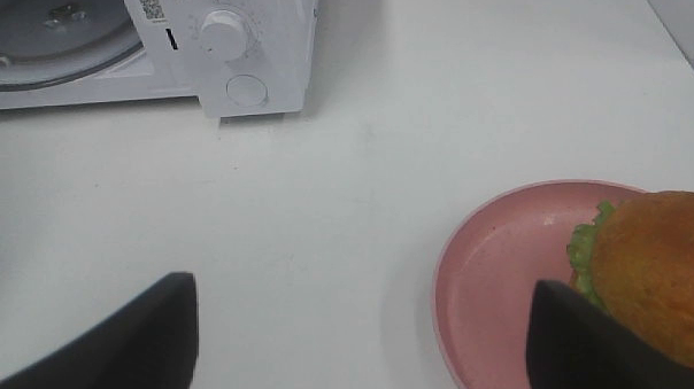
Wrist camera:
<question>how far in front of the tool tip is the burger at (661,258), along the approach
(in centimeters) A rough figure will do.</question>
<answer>17 cm.</answer>
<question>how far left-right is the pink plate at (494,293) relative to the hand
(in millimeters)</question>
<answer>That's 91 mm to the right.</answer>
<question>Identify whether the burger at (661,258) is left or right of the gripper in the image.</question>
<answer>Right, judging by the image.</answer>
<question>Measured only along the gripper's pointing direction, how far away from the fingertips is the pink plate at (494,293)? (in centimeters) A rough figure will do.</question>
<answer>Roughly 23 cm ahead of the tips.</answer>
